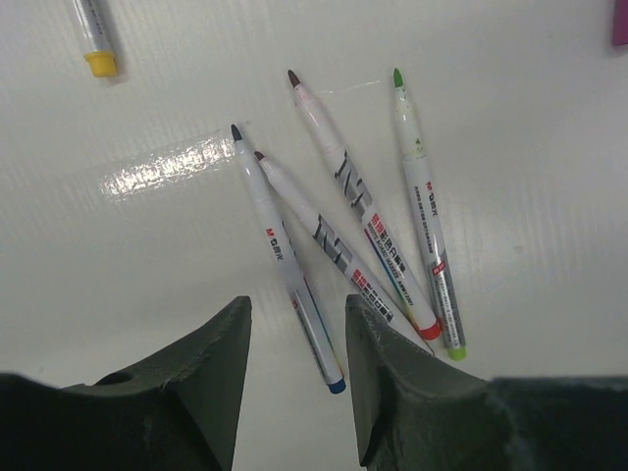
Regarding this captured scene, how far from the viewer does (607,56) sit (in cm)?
15.3

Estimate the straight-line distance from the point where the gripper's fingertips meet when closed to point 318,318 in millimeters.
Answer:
38

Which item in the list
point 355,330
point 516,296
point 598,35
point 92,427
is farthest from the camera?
point 516,296

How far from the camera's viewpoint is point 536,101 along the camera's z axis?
158 millimetres

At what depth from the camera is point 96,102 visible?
0.516ft

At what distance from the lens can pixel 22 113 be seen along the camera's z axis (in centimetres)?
15.8

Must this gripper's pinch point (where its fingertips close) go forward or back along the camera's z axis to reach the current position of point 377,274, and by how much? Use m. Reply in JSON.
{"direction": "forward", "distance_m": 0.029}

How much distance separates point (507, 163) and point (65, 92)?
18.9 centimetres

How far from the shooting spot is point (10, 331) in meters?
0.187

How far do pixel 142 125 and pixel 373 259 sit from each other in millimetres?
116

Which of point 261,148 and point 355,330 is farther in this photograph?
point 261,148

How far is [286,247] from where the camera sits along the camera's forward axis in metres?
0.173

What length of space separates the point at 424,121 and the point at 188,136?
0.100 m

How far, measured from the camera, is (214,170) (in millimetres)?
165

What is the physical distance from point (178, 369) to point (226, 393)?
0.074 feet

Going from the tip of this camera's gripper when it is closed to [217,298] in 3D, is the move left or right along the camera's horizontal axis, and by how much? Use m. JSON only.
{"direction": "left", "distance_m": 0.040}

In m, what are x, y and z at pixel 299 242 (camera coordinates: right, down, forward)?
(-0.009, 0.002, 0.174)

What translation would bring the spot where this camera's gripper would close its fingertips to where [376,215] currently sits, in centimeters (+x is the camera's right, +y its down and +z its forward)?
(3.3, -3.5, 1.5)

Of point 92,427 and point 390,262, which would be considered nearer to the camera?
point 92,427

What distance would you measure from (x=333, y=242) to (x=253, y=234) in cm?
3.6

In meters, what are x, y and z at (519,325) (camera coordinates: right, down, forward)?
(0.099, 0.043, 0.187)

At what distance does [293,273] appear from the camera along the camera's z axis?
176mm

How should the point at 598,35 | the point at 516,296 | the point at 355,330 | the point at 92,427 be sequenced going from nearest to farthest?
the point at 92,427
the point at 355,330
the point at 598,35
the point at 516,296

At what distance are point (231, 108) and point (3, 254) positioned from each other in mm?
128

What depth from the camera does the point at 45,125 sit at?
160 millimetres

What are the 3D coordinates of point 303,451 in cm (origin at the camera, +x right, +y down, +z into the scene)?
(-0.8, 11.7, 20.8)

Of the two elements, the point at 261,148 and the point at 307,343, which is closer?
the point at 261,148
